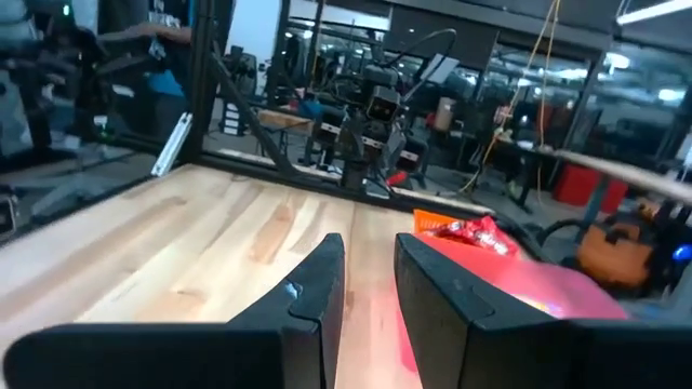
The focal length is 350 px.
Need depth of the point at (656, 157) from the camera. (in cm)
~419.3 cm

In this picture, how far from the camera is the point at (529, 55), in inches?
~152.5 in

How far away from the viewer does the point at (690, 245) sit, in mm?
~2464 mm

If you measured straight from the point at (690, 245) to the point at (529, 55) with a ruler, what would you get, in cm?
~239.8 cm

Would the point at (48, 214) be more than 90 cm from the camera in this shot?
nope

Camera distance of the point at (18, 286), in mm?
~322 mm

